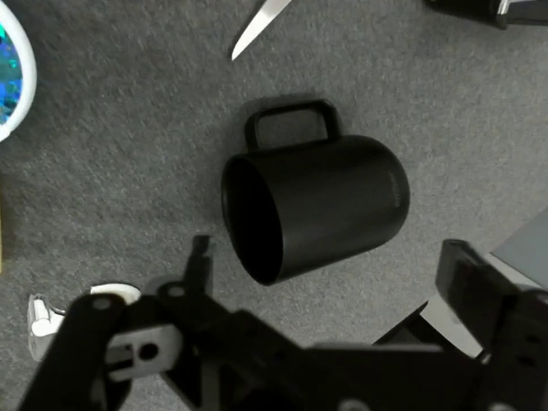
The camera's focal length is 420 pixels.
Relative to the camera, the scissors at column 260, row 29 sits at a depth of 249 mm.
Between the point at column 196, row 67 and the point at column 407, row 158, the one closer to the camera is the point at column 196, row 67.
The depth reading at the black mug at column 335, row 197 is 240 mm.
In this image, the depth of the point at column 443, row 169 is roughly 411 mm.
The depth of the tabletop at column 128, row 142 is 244 mm.
